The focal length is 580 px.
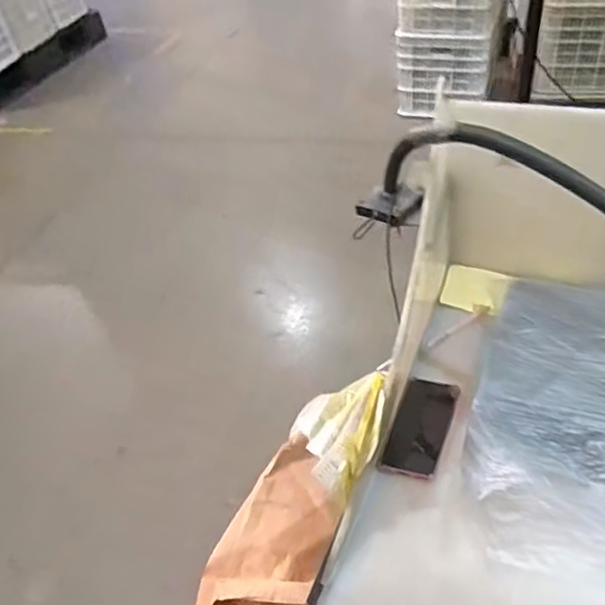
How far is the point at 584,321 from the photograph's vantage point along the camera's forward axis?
2.418 ft

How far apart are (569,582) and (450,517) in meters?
0.147

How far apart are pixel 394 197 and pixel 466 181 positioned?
16.1 centimetres

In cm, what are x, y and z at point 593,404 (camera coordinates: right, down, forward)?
(34.6, 12.0, 63.6)

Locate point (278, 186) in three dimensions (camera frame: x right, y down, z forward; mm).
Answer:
(-63, -387, 2136)

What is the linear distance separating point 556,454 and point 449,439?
0.506 feet

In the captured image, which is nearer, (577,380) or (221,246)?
(577,380)

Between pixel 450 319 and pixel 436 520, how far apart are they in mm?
371

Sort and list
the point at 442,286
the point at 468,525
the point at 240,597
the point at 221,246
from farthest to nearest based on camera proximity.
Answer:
the point at 221,246, the point at 442,286, the point at 240,597, the point at 468,525

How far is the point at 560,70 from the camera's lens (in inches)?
83.50

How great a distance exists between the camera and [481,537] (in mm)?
611

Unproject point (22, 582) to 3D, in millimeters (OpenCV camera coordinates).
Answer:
(-520, 537, 1136)

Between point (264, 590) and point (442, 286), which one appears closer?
point (264, 590)

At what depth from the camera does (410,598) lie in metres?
0.586

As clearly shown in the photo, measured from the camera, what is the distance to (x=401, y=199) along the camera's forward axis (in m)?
0.812

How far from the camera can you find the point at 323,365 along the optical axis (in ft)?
5.312

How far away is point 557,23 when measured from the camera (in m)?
2.047

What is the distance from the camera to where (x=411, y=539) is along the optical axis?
2.054 feet

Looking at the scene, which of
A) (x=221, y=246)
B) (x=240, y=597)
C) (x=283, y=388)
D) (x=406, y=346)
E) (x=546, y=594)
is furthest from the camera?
(x=221, y=246)

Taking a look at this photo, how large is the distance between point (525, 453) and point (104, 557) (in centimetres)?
93.6

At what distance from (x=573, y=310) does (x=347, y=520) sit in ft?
1.375

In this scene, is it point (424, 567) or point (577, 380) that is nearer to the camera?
point (424, 567)

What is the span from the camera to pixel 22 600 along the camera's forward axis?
1.104 meters
